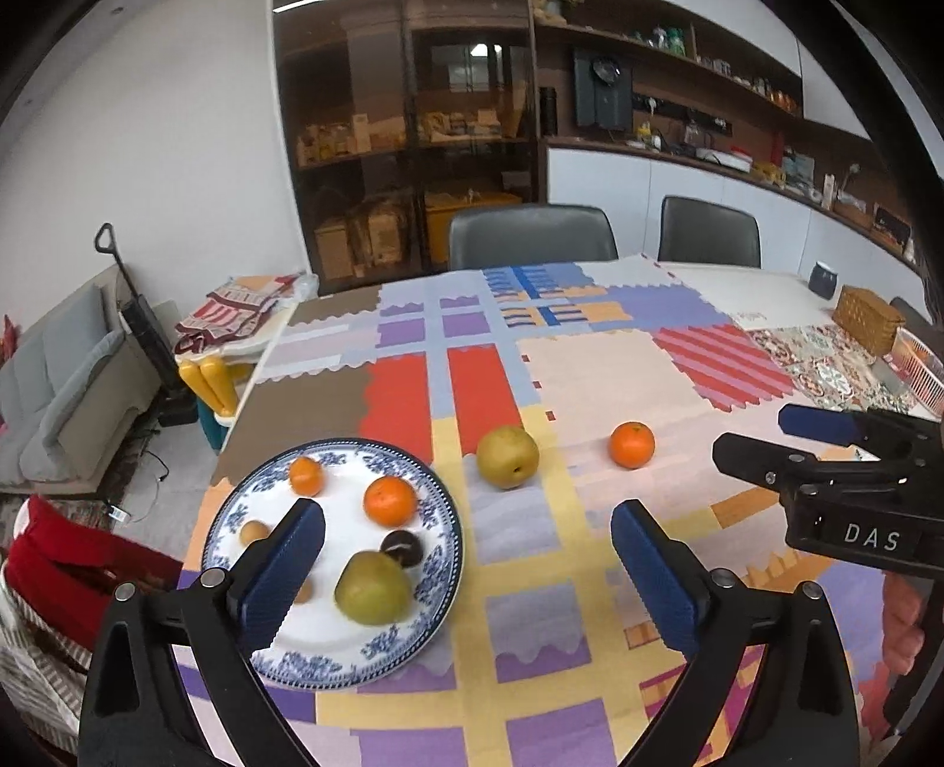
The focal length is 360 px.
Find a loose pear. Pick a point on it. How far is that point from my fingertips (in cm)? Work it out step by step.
Where the fingertips would meet: pixel (467, 496), depth ≈ 13.1 cm
Loose pear: pixel (508, 458), depth ≈ 26.4 cm
Forward = object depth − fingertip depth = 26.4 − 13.1 = 13.3 cm
Right of the fingertips ≈ 3.0 cm
Down from the fingertips ≈ 0.7 cm
Total distance = √(forward² + right² + down²) = √(13.3² + 3.0² + 0.7²) = 13.7 cm
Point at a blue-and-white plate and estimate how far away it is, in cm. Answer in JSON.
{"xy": [440, 520], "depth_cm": 25.7}
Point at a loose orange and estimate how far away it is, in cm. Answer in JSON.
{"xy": [632, 444], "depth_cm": 27.7}
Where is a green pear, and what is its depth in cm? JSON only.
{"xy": [373, 587], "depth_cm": 18.6}
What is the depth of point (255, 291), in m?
1.257
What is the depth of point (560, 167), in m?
0.964
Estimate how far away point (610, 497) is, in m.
0.273
